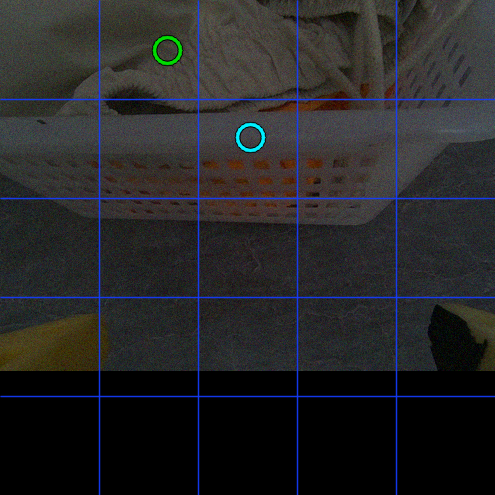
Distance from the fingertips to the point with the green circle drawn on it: 125 millimeters.
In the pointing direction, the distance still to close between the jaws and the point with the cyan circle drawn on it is 30 millimeters.
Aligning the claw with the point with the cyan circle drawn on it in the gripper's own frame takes 5 millimeters to the left and 45 millimeters up.
